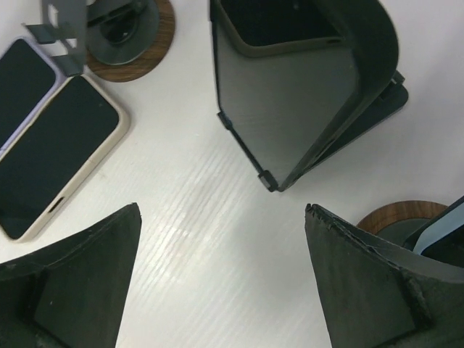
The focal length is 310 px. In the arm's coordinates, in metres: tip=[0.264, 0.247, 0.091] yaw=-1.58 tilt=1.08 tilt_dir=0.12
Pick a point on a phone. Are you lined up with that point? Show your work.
Phone: pixel (78, 127)
Spot straight below the gripper: (249, 217)
Error right in the image ≈ -0.143 m
Error up in the image ≈ 0.077 m
Image right, in the arm's axes = (cos(yaw), sin(yaw)) = (cos(-1.58), sin(-1.58)) = (-0.009, -1.000)
Image up, in the arm's axes = (-sin(yaw), cos(yaw)) = (1.000, -0.009)
Move = error right · image right + error up · image up = -0.143 · (-0.009, -1.000) + 0.077 · (1.000, -0.009) = (0.078, 0.142) m
New position = tip + move = (0.264, 0.247) + (0.078, 0.142) = (0.342, 0.389) m
Distance to move = √(0.078² + 0.142²) = 0.162 m
Lined up (within 0.02 m)? 0.162 ≥ 0.02, so no
